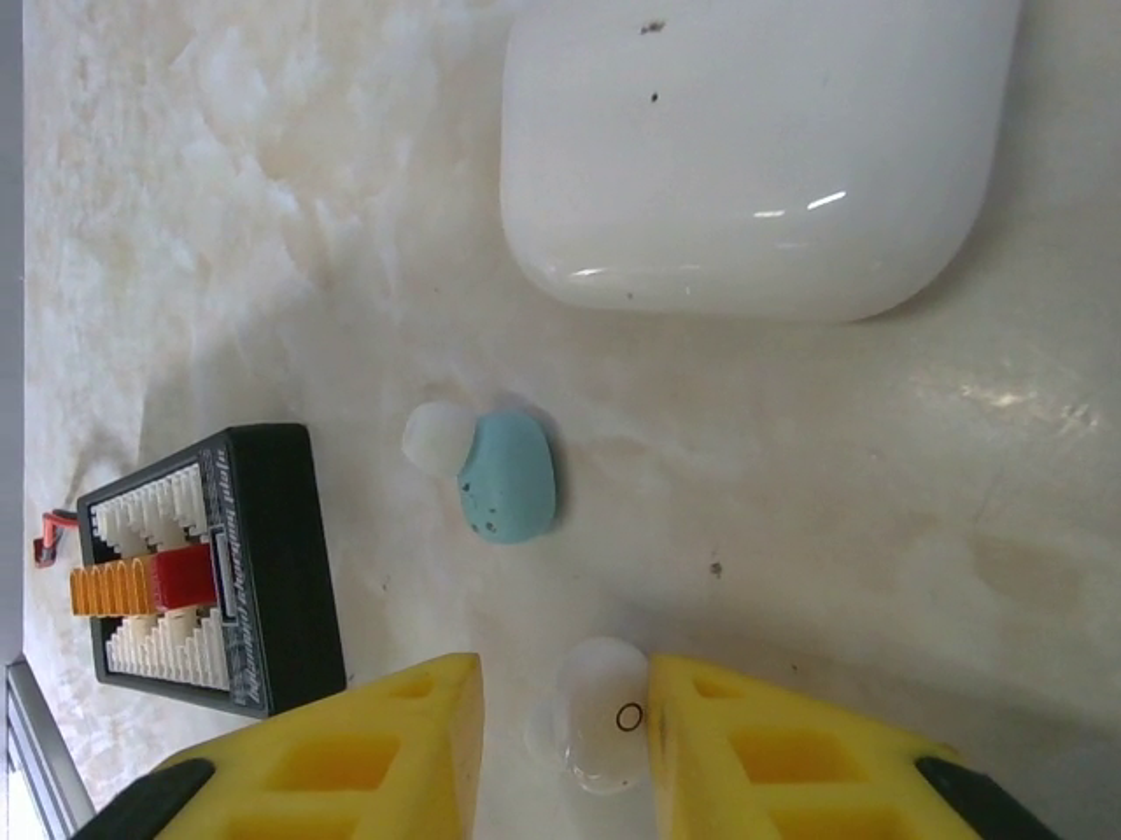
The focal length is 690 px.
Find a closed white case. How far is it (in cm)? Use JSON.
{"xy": [754, 149], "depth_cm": 6.8}
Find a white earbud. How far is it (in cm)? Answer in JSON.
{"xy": [599, 714], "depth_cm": 9.4}
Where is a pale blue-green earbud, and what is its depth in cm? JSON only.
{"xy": [505, 473], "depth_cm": 10.6}
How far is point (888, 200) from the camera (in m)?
0.062
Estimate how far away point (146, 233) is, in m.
0.240
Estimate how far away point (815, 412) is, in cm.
8.5
